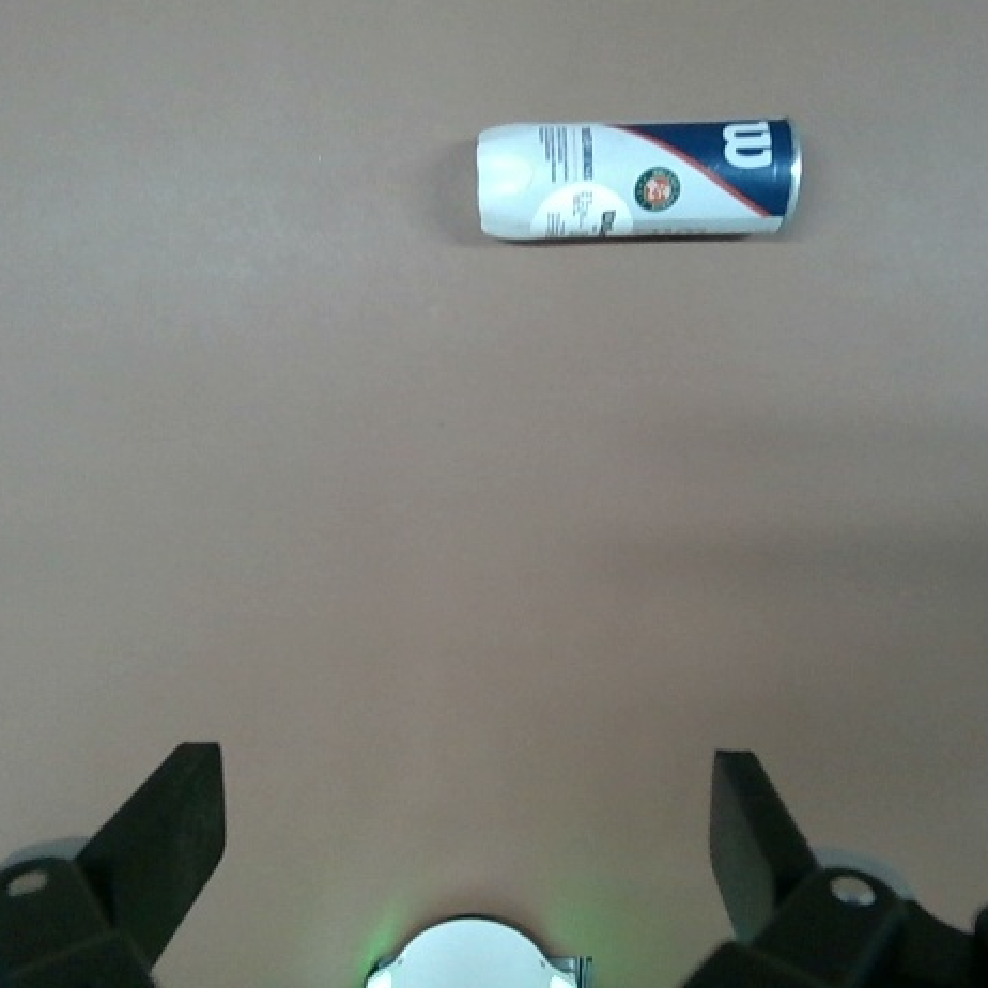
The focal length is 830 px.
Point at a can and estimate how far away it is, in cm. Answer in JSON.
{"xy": [569, 180], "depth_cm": 54.1}
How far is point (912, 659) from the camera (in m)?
0.688
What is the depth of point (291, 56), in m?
0.586
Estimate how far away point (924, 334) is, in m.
0.633
